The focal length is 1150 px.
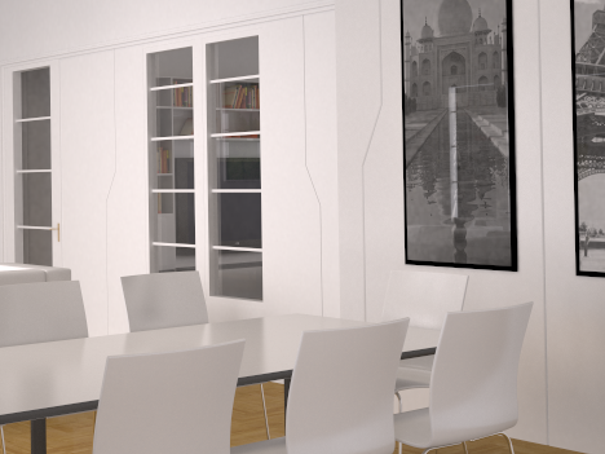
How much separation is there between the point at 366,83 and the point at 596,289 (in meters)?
1.91

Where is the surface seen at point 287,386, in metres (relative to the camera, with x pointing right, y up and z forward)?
(-0.06, -0.66, 4.83)

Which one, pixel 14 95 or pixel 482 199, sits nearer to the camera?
pixel 482 199

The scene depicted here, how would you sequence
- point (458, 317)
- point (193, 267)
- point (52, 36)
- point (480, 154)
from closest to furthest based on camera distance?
1. point (458, 317)
2. point (480, 154)
3. point (193, 267)
4. point (52, 36)

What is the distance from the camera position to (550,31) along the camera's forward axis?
5902 mm

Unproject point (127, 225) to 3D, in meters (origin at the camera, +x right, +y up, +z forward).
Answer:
(-1.40, 0.01, 9.12)

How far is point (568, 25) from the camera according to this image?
5.82 meters

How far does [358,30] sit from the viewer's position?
272 inches

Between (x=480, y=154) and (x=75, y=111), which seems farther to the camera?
(x=75, y=111)

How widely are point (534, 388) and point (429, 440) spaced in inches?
85.9

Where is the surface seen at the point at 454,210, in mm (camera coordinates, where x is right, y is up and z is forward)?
(833, 96, 6402)

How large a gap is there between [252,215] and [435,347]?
3.62 m

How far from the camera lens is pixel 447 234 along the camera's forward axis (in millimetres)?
6442

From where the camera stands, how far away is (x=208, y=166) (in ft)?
27.3

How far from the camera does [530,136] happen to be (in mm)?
6024

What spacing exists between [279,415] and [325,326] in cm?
174

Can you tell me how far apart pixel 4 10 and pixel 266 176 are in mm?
4083

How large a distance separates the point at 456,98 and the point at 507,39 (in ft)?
1.47

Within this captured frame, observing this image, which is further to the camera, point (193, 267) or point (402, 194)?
point (193, 267)

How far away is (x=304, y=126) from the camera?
7.53 meters

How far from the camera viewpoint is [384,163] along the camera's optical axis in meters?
6.79

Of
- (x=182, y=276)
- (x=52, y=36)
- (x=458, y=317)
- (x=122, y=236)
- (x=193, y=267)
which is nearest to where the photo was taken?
(x=458, y=317)

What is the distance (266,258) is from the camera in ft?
25.8
